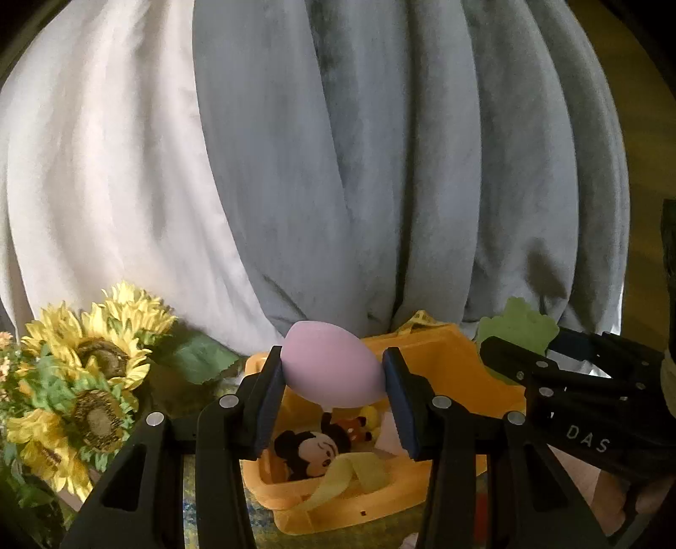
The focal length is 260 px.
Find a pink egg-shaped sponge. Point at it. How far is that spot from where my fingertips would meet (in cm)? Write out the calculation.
Where the fingertips would meet: at (334, 354), depth ≈ 13.1 cm
Pink egg-shaped sponge: at (332, 368), depth ≈ 10.5 cm
Forward = object depth − fingertip depth = 10.5 − 13.1 = -2.6 cm
Right of the fingertips ≈ -0.1 cm
Down from the fingertips ≈ -0.1 cm
Total distance = √(forward² + right² + down²) = √((-2.6)² + (-0.1)² + (-0.1)²) = 2.6 cm
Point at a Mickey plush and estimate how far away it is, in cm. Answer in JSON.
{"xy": [313, 450], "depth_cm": 25.0}
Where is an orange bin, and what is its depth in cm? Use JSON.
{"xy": [473, 380], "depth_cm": 28.7}
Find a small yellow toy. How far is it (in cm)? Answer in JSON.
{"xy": [370, 416], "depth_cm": 32.7}
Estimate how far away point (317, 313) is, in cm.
32.7
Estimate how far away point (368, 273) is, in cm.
32.5
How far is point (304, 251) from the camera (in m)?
0.28
